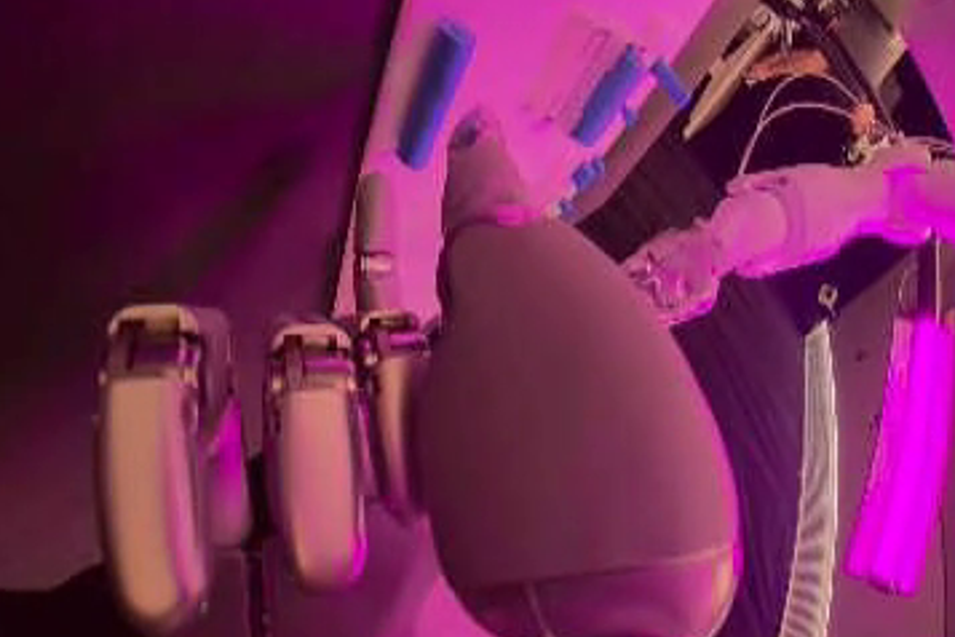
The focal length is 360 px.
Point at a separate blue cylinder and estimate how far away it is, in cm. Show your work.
Pixel: (448, 54)
Endpoints: (408, 163), (459, 25)
Apparent size = √((459 - 408)² + (163 - 25)²) = 147 px
Physical size ≈ 4.9 cm
Distance from the camera = focal length × physical size / apparent size = 360 × 4.9 / 147 = 12.0 cm
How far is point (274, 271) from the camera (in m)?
0.161
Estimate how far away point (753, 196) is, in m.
0.369
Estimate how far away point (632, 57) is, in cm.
18.5
